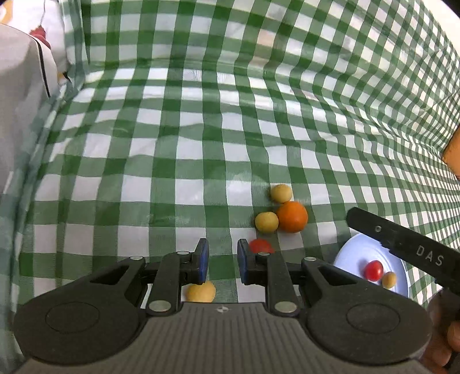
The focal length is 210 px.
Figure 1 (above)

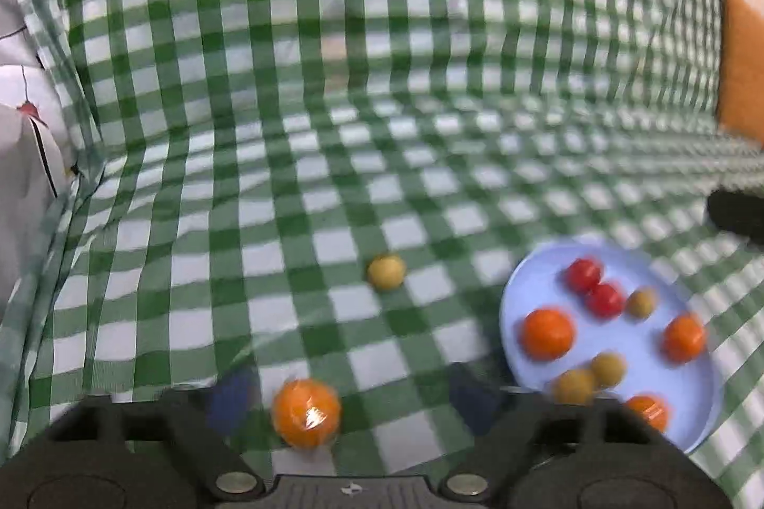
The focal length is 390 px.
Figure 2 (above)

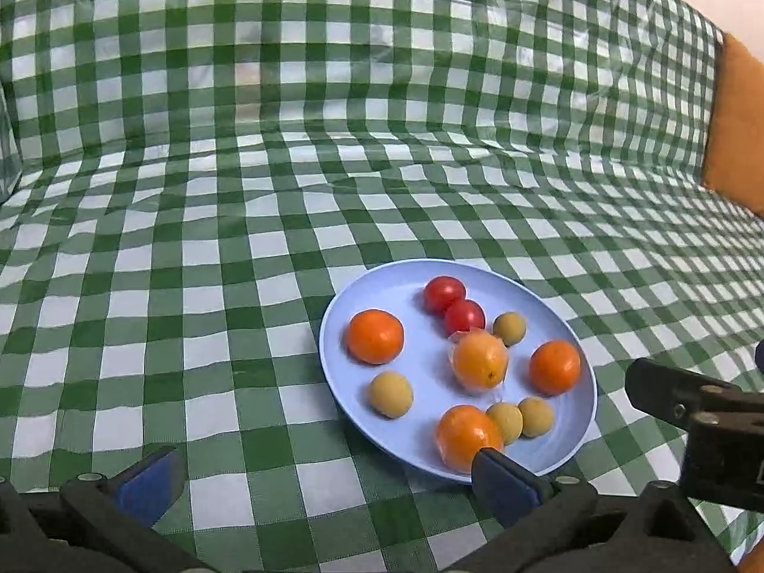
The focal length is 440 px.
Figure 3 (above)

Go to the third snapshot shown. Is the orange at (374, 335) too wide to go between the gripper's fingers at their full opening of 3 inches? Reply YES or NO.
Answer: NO
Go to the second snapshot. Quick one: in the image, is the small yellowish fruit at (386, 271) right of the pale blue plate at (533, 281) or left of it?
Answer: left
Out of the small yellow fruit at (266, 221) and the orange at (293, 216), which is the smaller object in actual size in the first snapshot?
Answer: the small yellow fruit
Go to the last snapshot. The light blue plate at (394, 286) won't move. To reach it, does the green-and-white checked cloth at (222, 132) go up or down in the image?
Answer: down
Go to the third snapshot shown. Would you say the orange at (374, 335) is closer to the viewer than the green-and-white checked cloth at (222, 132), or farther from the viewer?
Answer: closer
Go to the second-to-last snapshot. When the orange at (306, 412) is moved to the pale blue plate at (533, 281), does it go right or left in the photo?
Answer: right
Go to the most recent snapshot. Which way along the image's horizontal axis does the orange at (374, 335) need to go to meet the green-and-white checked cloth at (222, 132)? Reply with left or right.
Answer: left
